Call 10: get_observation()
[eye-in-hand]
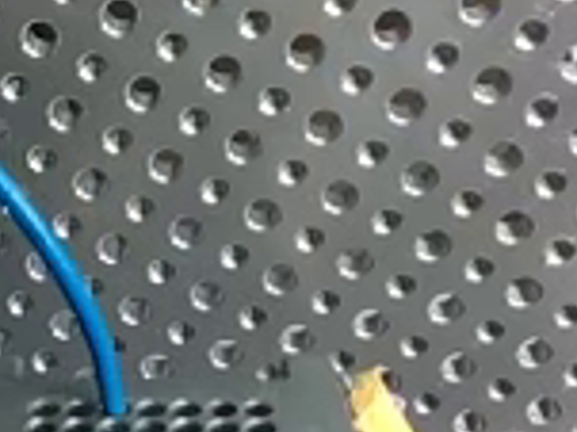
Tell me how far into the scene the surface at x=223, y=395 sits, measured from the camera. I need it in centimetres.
Roughly 11.7 centimeters.

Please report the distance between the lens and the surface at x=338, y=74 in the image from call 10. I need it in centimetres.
Estimated at 28.1 centimeters.

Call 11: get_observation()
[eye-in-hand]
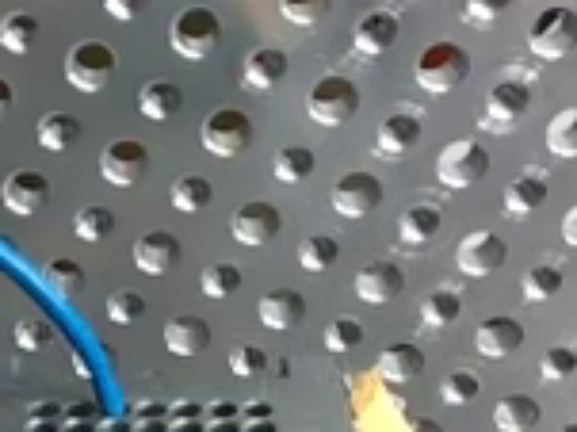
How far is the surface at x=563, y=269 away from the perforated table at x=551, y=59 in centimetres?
Looks like 4.4 centimeters.

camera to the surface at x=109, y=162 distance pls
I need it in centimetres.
Close to 22.0 centimeters.

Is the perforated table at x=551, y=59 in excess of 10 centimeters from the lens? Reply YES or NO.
YES.

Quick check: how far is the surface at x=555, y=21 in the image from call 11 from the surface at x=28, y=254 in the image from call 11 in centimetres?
The distance is about 10.7 centimeters.

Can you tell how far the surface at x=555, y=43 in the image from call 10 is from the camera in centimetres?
Depth: 28.1 centimeters.

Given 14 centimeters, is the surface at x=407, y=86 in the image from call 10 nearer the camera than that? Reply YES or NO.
NO.

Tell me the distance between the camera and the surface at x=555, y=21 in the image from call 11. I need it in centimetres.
About 21.5 centimeters.

